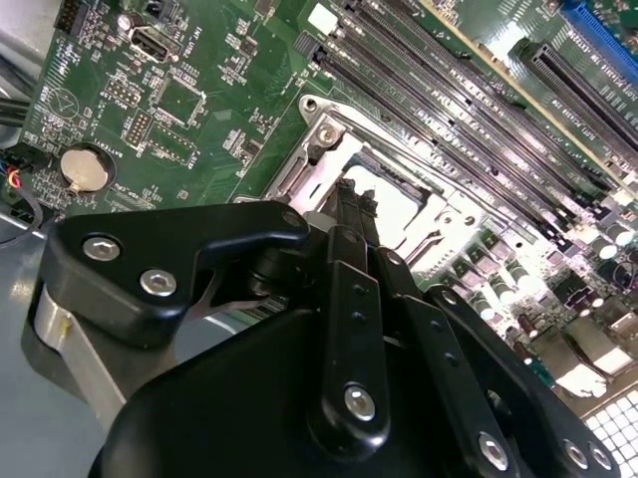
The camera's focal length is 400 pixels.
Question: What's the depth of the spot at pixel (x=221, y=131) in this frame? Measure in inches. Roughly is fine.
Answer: About 7 in from the camera.

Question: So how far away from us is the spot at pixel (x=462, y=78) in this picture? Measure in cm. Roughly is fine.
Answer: About 16 cm from the camera.

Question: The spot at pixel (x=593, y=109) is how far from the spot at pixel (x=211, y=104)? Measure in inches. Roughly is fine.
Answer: The distance is about 6 in.

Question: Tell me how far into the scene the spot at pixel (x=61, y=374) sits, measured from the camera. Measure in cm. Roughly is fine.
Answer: Maybe 8 cm.

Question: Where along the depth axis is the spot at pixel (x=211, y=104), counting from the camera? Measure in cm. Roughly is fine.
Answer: The depth is 16 cm.

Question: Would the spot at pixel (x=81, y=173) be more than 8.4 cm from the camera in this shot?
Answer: yes

